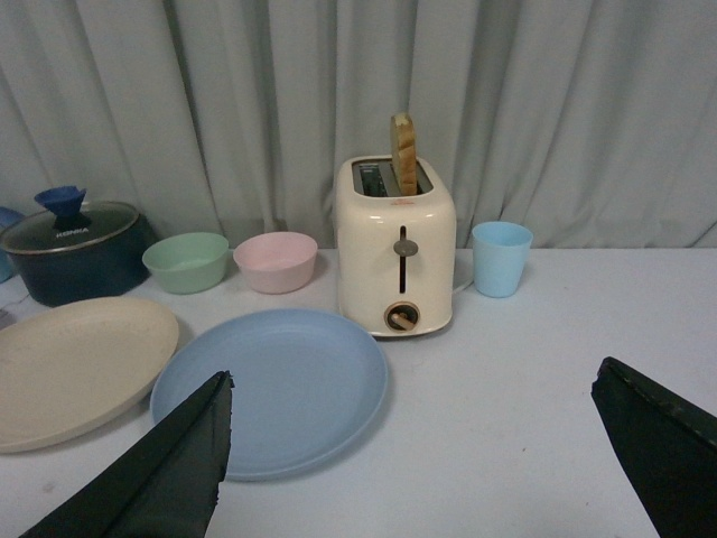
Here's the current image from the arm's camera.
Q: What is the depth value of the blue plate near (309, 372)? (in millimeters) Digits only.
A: 473
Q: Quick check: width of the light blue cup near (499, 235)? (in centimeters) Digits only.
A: 6.4
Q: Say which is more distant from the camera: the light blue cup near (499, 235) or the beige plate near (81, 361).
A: light blue cup
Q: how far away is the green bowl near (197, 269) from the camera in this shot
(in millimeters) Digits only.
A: 600
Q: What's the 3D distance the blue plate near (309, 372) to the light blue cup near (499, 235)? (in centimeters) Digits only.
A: 32.1
